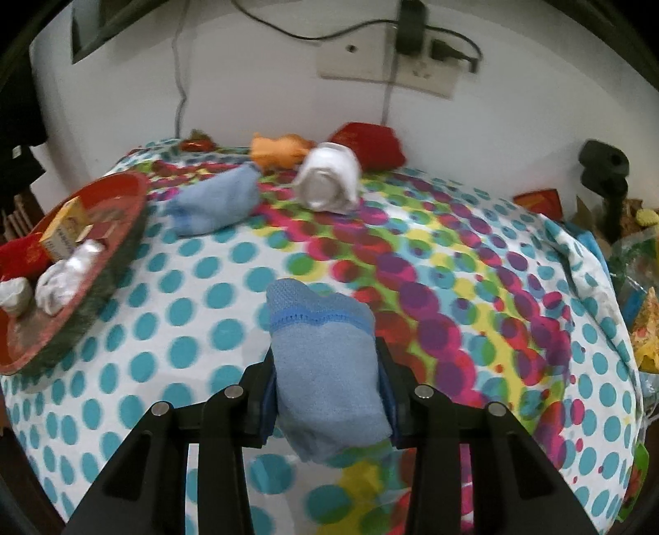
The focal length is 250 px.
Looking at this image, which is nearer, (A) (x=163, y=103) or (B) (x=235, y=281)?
(B) (x=235, y=281)

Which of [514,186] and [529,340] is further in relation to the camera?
[514,186]

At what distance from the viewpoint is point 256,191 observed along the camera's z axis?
22.9 cm

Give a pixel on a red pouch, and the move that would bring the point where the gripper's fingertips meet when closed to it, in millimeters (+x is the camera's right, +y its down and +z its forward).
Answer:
(367, 144), offset (43, -193, 135)

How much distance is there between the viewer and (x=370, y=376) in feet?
0.271

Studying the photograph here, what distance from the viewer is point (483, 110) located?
0.213m

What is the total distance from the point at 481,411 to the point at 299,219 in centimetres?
21.6

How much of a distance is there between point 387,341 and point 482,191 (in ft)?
0.891

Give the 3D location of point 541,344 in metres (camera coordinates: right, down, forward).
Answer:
(0.175, 0.054, 0.150)

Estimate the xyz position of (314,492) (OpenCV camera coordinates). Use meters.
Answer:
(-0.008, 0.113, 0.099)

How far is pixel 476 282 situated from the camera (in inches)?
7.54

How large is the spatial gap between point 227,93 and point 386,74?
0.246m

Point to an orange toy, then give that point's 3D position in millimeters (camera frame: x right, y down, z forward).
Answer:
(280, 148), at (-58, -156, 270)

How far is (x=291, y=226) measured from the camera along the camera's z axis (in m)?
0.231

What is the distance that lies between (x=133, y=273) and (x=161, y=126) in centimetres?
39.8

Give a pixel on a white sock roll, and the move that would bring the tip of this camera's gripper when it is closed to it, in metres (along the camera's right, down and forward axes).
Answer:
(330, 181), offset (0.000, -0.124, 0.086)

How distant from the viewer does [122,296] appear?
0.572ft

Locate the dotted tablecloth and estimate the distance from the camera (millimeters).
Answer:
(185,296), 178 millimeters

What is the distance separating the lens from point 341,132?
0.258 m

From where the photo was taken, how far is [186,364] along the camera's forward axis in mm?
144

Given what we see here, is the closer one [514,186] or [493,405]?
[493,405]
